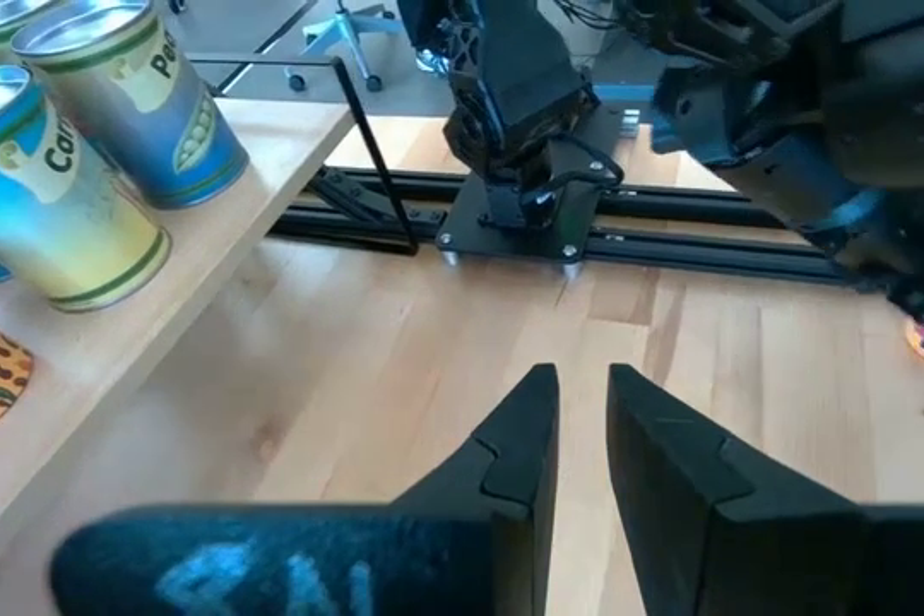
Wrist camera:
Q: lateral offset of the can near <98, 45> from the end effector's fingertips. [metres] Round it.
For the fingers to line up with the can near <98, 45>, the hand should shift 0.23 metres left.
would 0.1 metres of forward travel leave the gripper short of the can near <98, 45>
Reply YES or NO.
YES
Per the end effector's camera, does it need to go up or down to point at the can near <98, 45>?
To aim directly at the can near <98, 45>, the end effector must shift, in its own camera frame, up.
